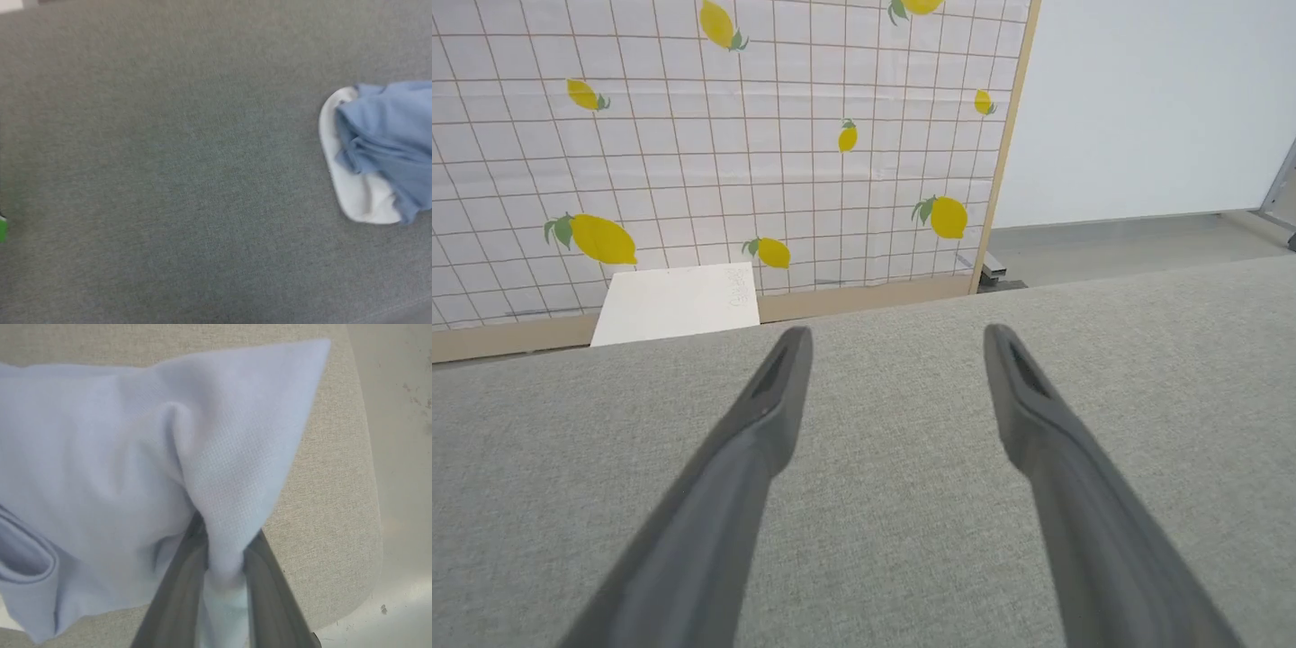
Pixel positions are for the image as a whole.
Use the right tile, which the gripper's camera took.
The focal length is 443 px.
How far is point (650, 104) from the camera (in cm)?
55.4
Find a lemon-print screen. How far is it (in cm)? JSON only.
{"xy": [647, 135], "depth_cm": 57.3}
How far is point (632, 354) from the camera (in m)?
0.25
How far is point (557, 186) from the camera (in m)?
0.57
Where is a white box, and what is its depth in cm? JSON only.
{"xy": [677, 301], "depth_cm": 62.4}
